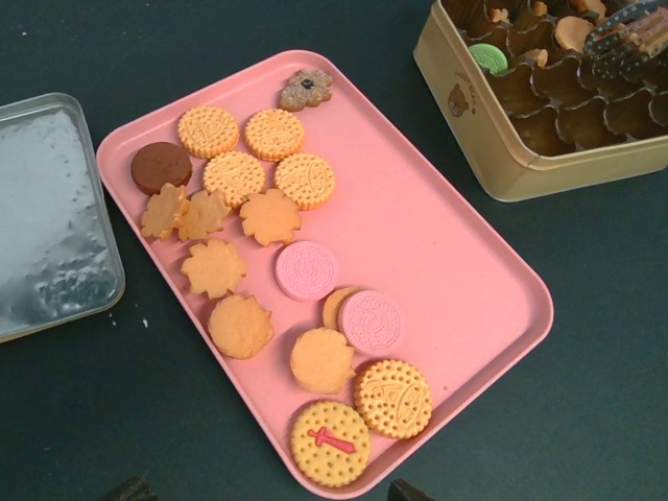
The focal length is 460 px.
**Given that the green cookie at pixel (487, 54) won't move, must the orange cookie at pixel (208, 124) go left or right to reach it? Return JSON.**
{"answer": "right"}

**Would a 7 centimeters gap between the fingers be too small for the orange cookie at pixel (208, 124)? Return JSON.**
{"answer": false}

